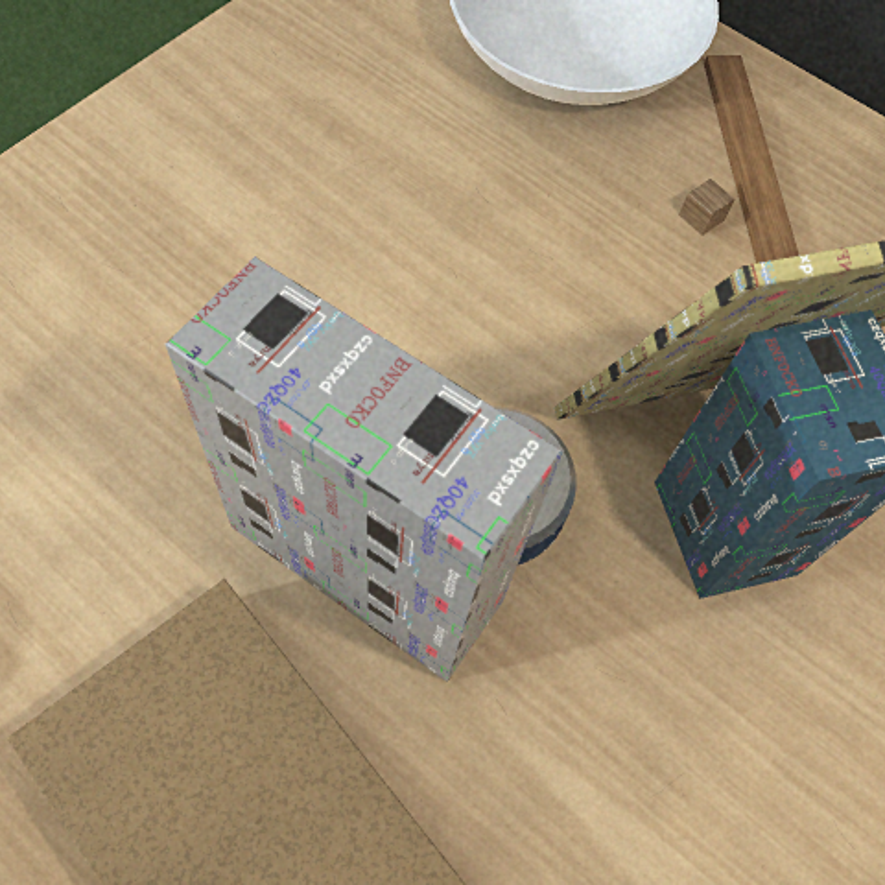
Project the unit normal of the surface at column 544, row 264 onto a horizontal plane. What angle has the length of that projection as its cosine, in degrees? 90 deg
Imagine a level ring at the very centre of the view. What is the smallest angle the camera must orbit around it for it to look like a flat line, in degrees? 63 deg
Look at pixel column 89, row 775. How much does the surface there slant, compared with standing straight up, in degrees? 90 deg
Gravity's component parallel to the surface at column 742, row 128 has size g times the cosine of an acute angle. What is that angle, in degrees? 90 deg
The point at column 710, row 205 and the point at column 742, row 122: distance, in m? 0.099 m
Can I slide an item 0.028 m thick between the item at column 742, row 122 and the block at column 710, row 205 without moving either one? No
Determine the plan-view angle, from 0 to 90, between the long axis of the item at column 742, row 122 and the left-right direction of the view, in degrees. 86 deg
